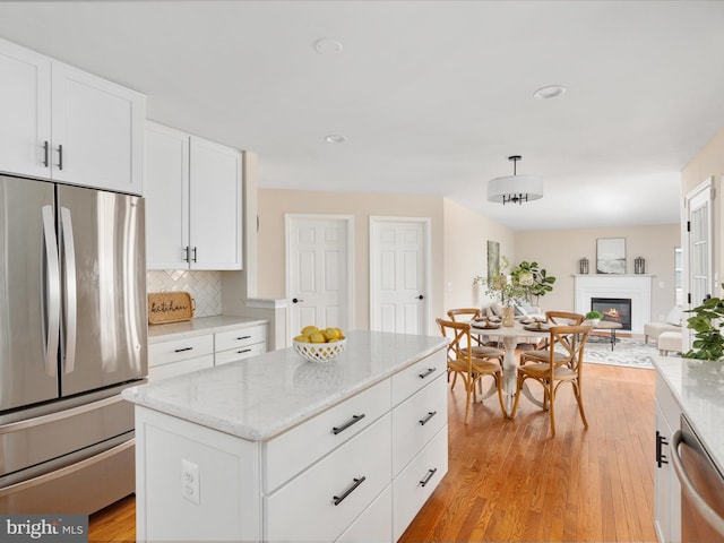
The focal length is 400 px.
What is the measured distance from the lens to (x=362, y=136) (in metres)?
3.28

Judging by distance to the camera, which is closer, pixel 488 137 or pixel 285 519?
pixel 285 519

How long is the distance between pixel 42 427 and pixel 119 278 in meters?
0.79

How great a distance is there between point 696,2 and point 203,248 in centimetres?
321

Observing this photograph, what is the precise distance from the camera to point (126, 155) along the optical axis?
2.37 m

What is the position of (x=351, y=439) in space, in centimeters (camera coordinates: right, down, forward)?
(-4, 62, 148)

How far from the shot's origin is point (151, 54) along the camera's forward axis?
201 cm

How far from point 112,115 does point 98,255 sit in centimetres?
83

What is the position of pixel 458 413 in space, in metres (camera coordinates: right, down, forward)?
(0.91, 1.33, 3.77)

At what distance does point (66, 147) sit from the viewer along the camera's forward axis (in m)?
2.09

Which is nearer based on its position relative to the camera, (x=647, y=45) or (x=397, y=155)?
(x=647, y=45)

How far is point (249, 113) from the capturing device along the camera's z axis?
2771mm

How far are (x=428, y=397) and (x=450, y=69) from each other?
69.9 inches

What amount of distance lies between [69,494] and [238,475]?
4.99 feet

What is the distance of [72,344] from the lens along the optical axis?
202 cm

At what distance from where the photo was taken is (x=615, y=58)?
6.68 ft

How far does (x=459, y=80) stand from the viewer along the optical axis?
2.29 metres

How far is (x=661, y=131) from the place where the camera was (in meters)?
3.15

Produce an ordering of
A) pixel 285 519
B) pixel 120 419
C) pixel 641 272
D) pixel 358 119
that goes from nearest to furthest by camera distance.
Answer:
pixel 285 519
pixel 120 419
pixel 358 119
pixel 641 272

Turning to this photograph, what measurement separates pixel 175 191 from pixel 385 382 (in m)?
2.27

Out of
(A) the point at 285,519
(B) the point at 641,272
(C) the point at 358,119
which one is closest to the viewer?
(A) the point at 285,519

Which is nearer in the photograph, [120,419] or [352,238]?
[120,419]

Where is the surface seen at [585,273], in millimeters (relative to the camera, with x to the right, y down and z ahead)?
(5273, 40, 9453)
